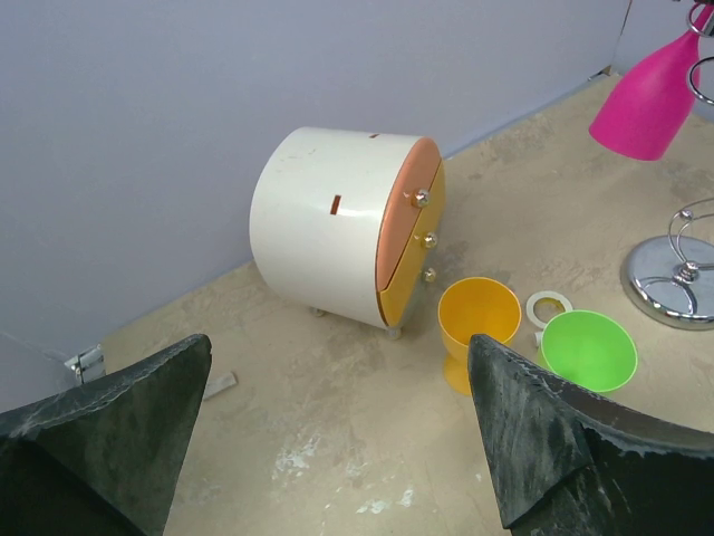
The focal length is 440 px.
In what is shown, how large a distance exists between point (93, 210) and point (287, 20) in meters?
0.356

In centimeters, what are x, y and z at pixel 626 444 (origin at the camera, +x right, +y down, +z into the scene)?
(3.8, 2.5, 6.2)

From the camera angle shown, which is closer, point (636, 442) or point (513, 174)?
point (636, 442)

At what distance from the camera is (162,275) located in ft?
2.302

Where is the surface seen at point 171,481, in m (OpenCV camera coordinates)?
(-0.053, 0.058, 0.118)

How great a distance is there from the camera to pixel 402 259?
49.7cm

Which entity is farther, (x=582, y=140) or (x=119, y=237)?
(x=582, y=140)

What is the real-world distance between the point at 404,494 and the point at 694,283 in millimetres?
470

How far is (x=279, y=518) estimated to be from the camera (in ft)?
1.705

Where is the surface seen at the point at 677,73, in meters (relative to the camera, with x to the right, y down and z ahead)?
(0.305, -0.192, 0.415)

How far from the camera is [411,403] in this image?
0.572 metres

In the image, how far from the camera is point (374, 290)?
1.546ft

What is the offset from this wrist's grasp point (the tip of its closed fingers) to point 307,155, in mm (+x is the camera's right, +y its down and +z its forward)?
(-56, -159, 356)

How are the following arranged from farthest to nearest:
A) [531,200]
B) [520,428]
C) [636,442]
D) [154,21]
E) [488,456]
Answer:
1. [531,200]
2. [154,21]
3. [488,456]
4. [520,428]
5. [636,442]

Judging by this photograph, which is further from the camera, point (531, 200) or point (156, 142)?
point (531, 200)

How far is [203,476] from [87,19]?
1.794ft

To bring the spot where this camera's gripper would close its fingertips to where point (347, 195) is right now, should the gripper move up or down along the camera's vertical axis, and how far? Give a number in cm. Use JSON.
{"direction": "up", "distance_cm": 10.5}

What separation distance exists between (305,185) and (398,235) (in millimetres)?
118

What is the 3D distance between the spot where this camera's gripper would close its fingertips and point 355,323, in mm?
509

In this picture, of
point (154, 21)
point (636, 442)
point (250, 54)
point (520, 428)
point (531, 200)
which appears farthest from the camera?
point (531, 200)

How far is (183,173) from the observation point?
606 millimetres

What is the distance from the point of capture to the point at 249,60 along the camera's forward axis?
0.549 meters

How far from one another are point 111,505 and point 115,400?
0.021 metres

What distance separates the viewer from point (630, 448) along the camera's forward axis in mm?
61

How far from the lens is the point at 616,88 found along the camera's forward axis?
457 millimetres

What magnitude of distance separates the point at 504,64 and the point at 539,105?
0.159 m

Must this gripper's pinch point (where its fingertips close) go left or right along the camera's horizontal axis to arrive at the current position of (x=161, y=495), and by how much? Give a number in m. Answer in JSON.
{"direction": "left", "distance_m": 0.044}
